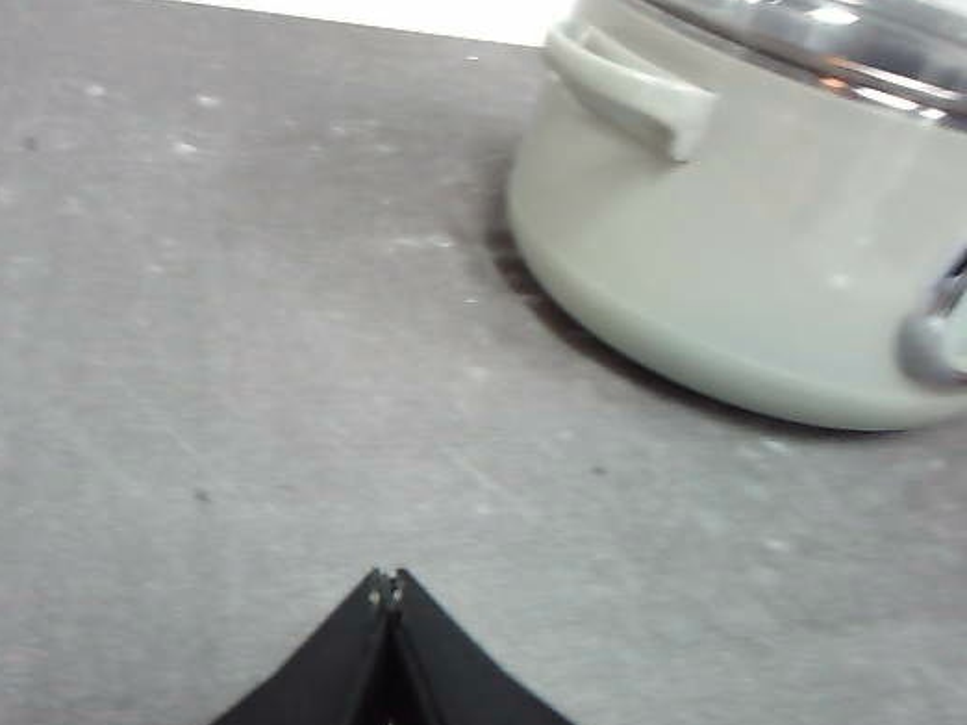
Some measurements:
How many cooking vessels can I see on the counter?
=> Just one
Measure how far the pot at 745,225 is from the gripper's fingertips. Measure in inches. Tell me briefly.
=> The gap from the gripper tips to the pot at 745,225 is around 8.9 in.
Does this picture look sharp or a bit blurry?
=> A bit blurry
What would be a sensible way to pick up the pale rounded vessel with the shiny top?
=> Hold it by its side handles, keeping it level
